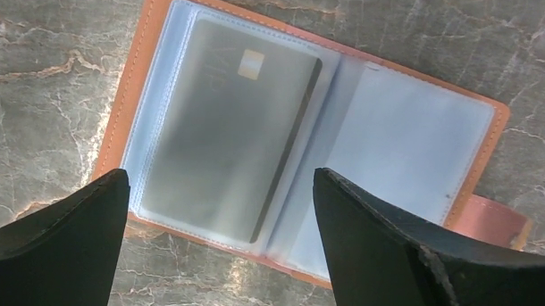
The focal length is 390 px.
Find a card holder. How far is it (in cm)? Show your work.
Pixel: (253, 103)
Opposite edges: (119, 89), (526, 234)
Apparent size = √((526 − 119)² + (234 − 89)²) = 432 px
Real size ≈ 19.5 cm
Depth = focal length × real size ÷ apparent size = 390 × 19.5 ÷ 432 = 17.6 cm
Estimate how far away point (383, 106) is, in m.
0.163
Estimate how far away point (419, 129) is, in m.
0.157
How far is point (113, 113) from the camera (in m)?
0.171
